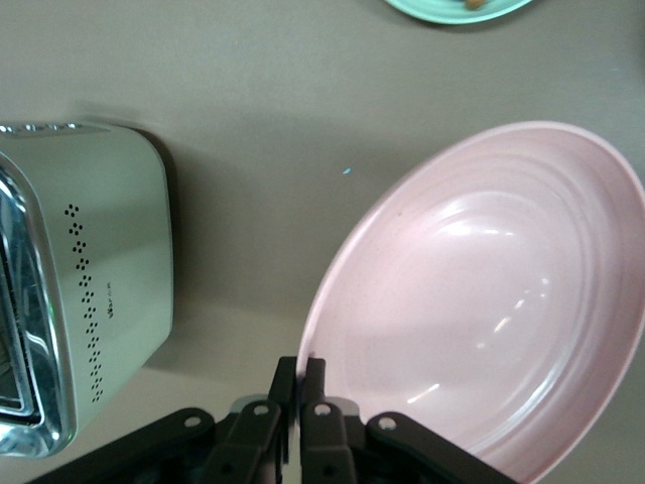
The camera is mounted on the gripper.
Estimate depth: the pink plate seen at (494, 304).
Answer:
Approx. 18.7 cm.
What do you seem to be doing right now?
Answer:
Gripping a pink dish by its rim
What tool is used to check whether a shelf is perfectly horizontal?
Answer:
A spirit level
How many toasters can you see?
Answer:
One
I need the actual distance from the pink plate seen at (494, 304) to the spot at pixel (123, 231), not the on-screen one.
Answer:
Approx. 28.5 cm.
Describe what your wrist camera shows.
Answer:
A black gripper is at the rim of a tilted, shiny pink dish above a plain grey surface. A pale green and chrome toaster is on the left, and the edge of a mint-green dish with something brownish on it shows at the top.
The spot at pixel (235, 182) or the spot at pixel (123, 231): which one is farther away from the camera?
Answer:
The spot at pixel (235, 182).
